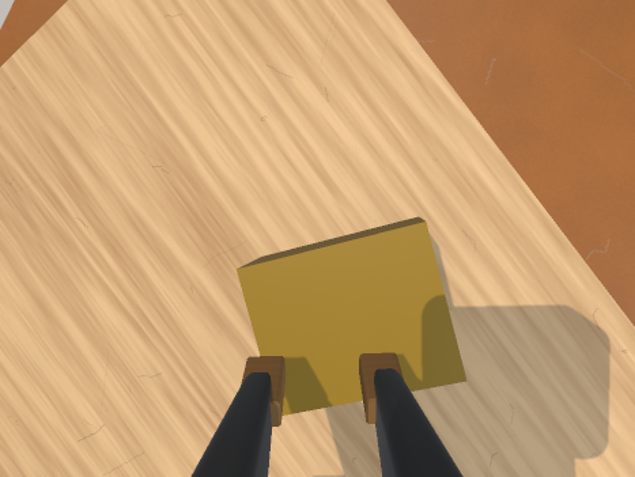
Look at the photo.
**Question:** Report the point-to-point distance between the block at x=352, y=313 and pixel x=476, y=345. A rough figure will do.
**Answer:** 5 cm

**Question:** Is the block at x=352, y=313 or is pixel x=106, y=57 the farther one from the camera?
**Answer:** pixel x=106, y=57

**Question:** From where this photo was taken, how far away is pixel x=86, y=86? A rough figure will do.
**Answer:** 16 cm

**Question:** Guess how far pixel x=206, y=135 is from the lens. A rough figure will do.
**Answer:** 16 cm

**Question:** distance camera pixel x=87, y=93
A rough figure will do.
**Answer:** 16 cm

**Question:** How far is pixel x=106, y=57 located from pixel x=125, y=127? A rough figure will do.
**Answer:** 3 cm

